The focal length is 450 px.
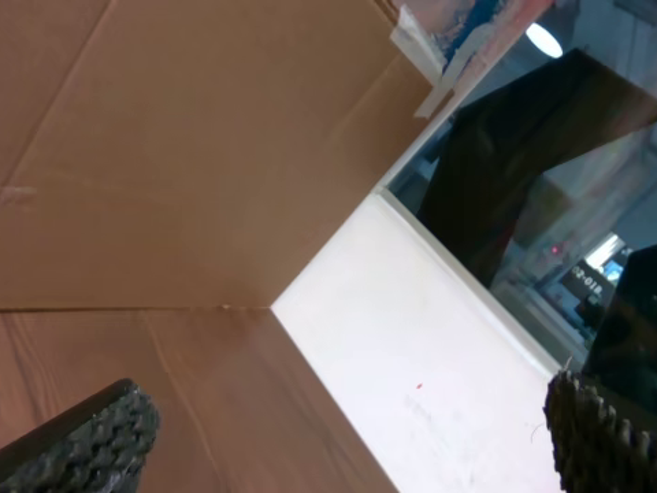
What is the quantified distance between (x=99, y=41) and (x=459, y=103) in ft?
2.225

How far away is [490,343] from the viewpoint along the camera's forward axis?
2.572 feet

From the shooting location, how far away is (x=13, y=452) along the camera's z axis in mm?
64

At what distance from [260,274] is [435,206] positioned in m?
0.382

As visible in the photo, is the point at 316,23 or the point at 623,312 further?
the point at 623,312

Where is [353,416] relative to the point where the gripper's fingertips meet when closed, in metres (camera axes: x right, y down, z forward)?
(0.049, 0.312, 0.803)

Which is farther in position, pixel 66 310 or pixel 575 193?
pixel 575 193

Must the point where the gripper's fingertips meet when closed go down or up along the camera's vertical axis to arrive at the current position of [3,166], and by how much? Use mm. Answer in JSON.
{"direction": "up", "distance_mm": 112}

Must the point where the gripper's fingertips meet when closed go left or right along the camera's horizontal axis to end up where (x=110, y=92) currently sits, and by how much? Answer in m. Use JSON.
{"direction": "left", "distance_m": 0.221}

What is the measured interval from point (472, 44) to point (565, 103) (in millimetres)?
210

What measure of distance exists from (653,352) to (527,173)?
0.369 metres

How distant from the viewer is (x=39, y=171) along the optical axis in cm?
47.1

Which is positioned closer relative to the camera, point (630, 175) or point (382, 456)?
point (630, 175)

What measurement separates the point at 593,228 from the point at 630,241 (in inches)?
2.39

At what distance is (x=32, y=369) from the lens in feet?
1.793

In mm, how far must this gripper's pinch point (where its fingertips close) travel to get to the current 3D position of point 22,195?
512

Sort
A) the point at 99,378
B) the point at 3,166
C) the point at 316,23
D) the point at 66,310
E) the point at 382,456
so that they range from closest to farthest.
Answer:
the point at 3,166, the point at 316,23, the point at 99,378, the point at 66,310, the point at 382,456

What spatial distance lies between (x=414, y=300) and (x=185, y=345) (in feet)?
1.399

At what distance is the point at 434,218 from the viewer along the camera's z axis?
0.898 meters

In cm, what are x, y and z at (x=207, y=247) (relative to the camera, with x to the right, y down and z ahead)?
(-19.7, 0.1, 73.7)

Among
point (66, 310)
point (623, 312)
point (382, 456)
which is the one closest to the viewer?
point (66, 310)

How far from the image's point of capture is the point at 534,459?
72.5cm

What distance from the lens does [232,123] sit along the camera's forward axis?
57.2 centimetres

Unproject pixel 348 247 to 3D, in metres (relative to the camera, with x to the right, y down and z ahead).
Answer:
(0.044, 0.001, 0.954)

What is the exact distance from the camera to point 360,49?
1.993ft

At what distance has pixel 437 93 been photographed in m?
0.806

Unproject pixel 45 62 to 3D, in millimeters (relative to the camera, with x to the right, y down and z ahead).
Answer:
(-248, -162, 397)
